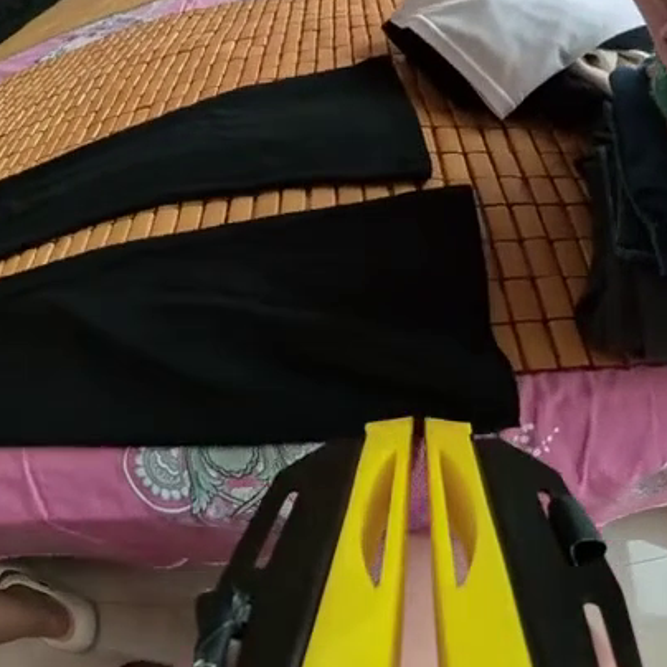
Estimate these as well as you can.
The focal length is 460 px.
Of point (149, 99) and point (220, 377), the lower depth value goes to point (220, 377).
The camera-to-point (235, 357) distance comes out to 310 mm.
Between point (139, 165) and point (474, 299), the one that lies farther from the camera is point (139, 165).
